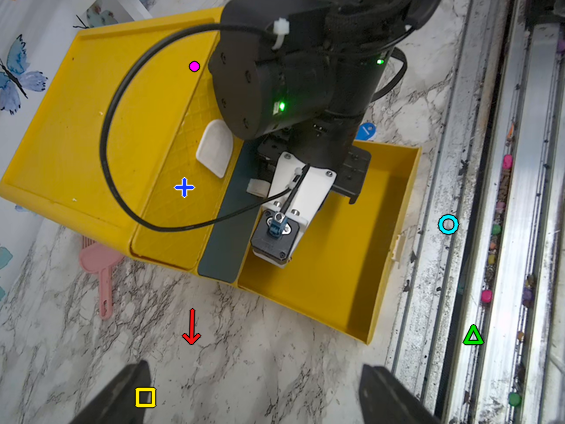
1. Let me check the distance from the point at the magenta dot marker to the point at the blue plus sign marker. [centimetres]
Approx. 8.3 cm
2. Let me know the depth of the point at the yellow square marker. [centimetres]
Approx. 9.0 cm
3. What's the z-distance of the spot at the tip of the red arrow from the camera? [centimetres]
Approx. 37.9 cm
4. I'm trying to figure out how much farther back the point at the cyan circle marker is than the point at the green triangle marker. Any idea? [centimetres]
Approx. 5.0 cm
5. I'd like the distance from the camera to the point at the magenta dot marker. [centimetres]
Approx. 20.7 cm
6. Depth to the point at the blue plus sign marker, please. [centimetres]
Approx. 20.8 cm
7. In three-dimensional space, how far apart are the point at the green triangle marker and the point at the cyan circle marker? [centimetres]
Approx. 10.6 cm
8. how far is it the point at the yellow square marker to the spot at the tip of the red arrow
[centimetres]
Approx. 31.8 cm
